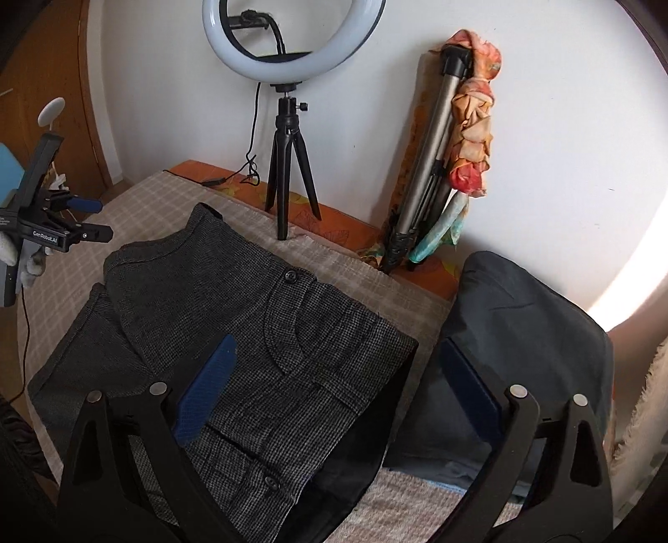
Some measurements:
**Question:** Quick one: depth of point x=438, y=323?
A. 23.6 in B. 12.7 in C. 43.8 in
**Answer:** B

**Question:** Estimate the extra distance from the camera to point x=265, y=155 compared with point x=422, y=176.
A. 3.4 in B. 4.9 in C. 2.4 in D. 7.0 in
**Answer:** D

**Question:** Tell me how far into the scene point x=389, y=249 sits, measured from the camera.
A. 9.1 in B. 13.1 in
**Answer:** B

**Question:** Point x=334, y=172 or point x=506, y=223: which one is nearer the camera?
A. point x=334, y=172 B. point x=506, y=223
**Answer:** B

